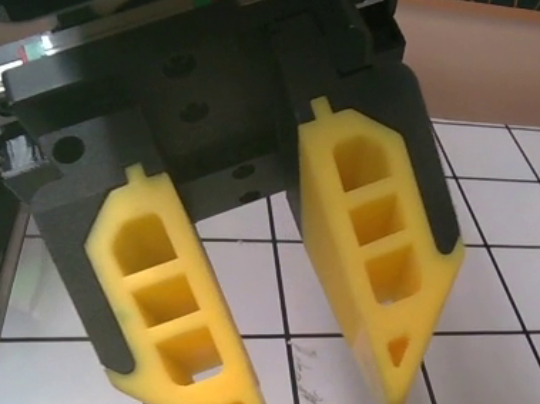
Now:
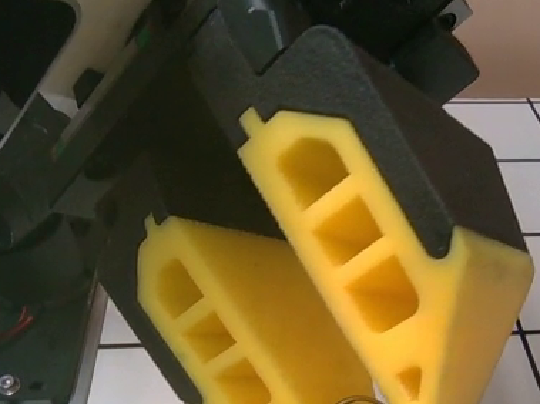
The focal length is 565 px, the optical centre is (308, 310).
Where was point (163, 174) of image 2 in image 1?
moved
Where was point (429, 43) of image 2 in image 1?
moved
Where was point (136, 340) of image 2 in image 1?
[39, 334]
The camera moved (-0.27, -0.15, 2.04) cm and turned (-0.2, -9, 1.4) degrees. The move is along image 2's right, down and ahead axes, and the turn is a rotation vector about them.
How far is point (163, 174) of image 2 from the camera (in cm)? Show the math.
Same point in image 1: it moved, so can't triangulate
Estimated depth ≈ 11.3 cm
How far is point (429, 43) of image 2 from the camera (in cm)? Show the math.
Same point in image 1: it moved, so can't triangulate
Estimated depth ≈ 12.2 cm
